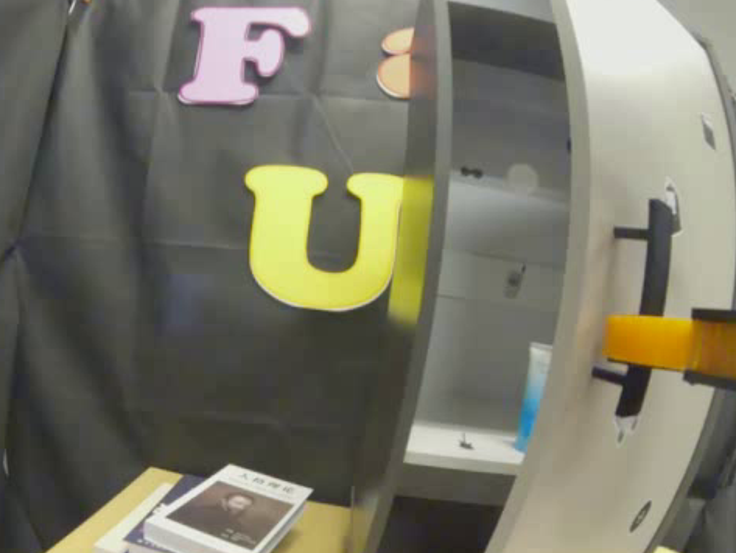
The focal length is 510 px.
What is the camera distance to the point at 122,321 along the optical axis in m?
0.96

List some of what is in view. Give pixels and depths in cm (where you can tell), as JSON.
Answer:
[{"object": "shelf", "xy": [455, 446], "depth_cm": 54.3}, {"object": "cabinet door", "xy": [612, 251]}]

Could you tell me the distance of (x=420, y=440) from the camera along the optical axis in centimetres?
54.7

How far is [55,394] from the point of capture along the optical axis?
2.989 feet

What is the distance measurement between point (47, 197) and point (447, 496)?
3.588 feet

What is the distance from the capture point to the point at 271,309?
3.267ft

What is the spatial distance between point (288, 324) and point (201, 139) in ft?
1.67

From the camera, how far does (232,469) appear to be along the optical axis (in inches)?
32.32

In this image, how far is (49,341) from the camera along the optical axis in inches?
36.28

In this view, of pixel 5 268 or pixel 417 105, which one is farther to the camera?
pixel 5 268

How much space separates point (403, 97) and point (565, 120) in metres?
0.40

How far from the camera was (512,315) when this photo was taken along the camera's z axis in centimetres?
81.7

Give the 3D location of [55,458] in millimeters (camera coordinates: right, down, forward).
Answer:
(-718, 481, 919)

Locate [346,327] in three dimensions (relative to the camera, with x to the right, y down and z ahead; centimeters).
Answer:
(-4.3, 11.7, 100.2)

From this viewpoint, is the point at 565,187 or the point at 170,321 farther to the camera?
the point at 170,321

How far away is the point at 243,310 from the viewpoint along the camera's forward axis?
99.2 cm

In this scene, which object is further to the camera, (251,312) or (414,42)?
(251,312)

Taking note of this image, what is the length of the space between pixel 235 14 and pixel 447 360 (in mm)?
1039
